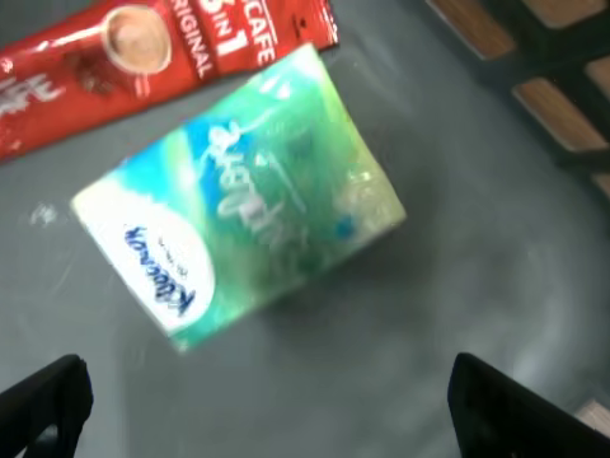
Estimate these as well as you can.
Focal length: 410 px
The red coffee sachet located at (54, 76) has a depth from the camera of 4 inches.
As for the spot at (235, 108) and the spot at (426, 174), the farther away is the spot at (426, 174).
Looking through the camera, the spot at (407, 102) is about 5 inches away.
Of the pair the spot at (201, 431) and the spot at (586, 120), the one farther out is the spot at (201, 431).
